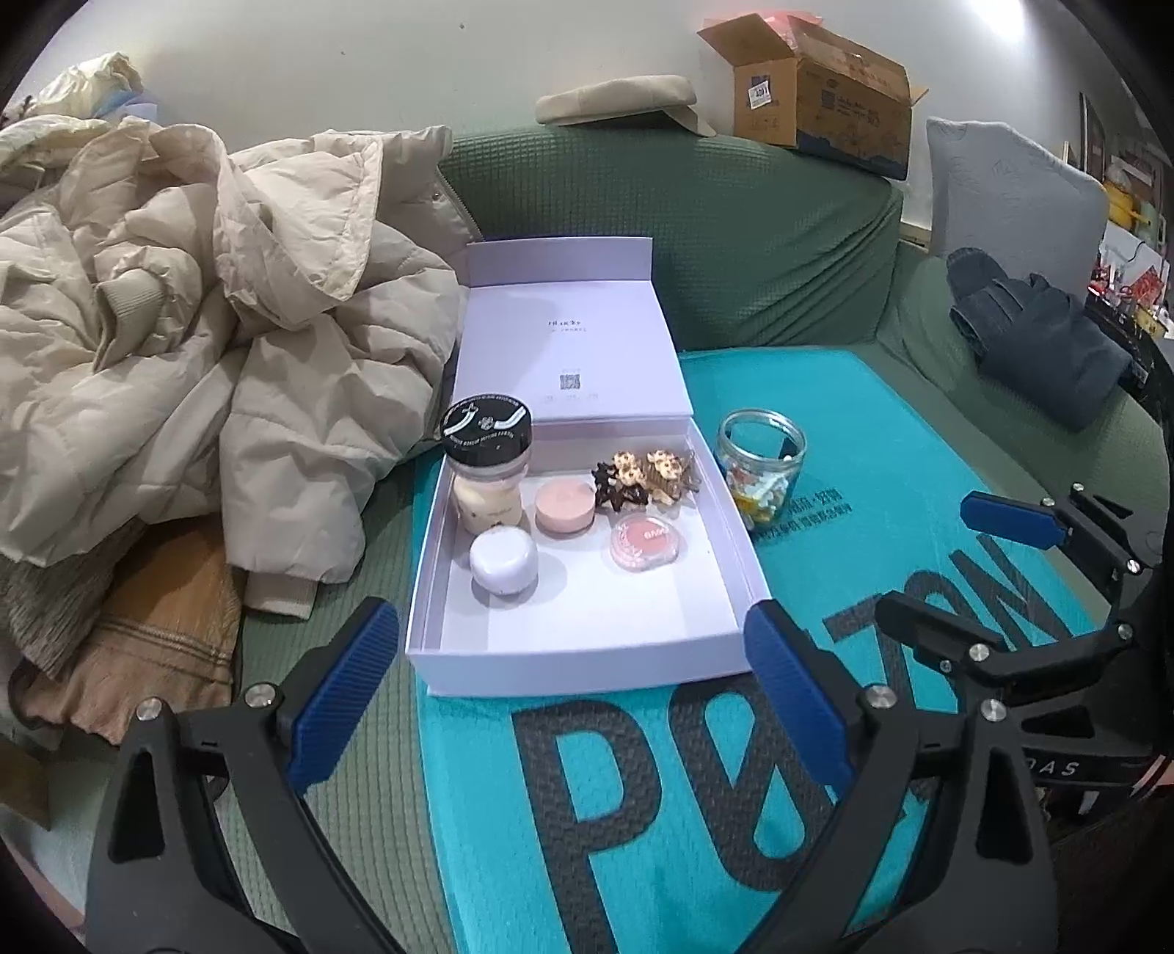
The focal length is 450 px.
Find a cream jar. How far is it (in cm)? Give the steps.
Location: (486, 432)
Endpoints: (450, 464), (527, 464)
Apparent size = 527 - 450 = 77 px
Actual size ~ 5.4 cm
Depth = focal length * actual size / apparent size = 450 * 5.4 / 77 = 31.6 cm
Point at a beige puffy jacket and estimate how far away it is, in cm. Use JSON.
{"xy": [246, 323], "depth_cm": 29.9}
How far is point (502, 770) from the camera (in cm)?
22.9
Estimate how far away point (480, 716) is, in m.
0.257
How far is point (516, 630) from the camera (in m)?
0.302
